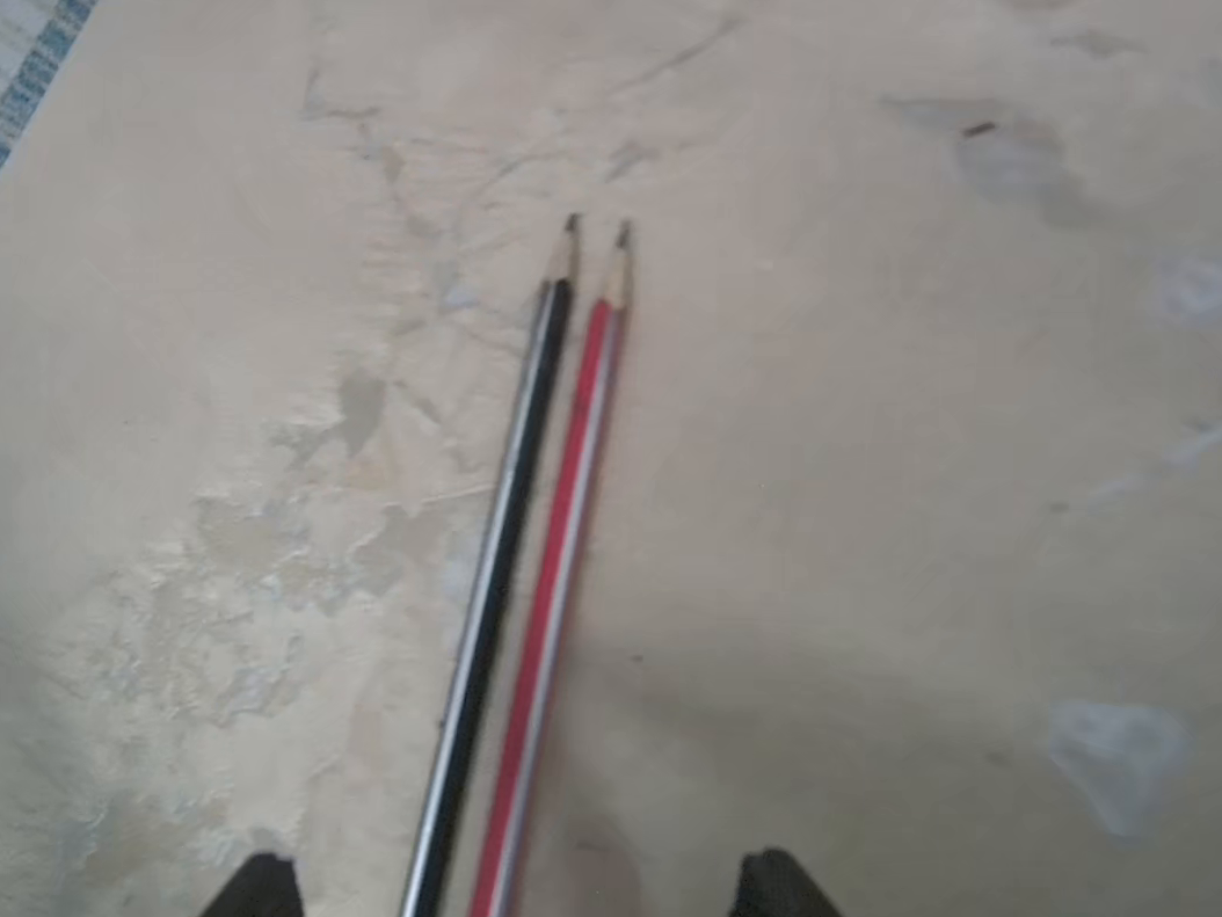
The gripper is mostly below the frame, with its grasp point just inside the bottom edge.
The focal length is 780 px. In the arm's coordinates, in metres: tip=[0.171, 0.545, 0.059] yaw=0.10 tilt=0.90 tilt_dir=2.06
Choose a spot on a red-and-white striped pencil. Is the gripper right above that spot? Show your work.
Red-and-white striped pencil: pixel (604, 328)
Spot straight below the gripper: (641, 872)
Offset right in the image ≈ 0.000 m
Offset up in the image ≈ 0.096 m
Image right, in the arm's axes = (cos(yaw), sin(yaw)) = (cos(0.10), sin(0.10)) = (0.995, 0.100)
Image up, in the arm's axes = (-sin(yaw), cos(yaw)) = (-0.100, 0.995)
Move = offset right × image right + offset up × image up = 0.000 × (0.995, 0.100) + 0.096 × (-0.100, 0.995) = (-0.010, 0.096) m
Goal = tip + move = (0.171, 0.545) + (-0.010, 0.096) = (0.161, 0.641) m
Distance to move = √((-0.010)² + 0.096²) = 0.097 m
Lined up (within 0.02 m)? 0.097 ≥ 0.02, so no
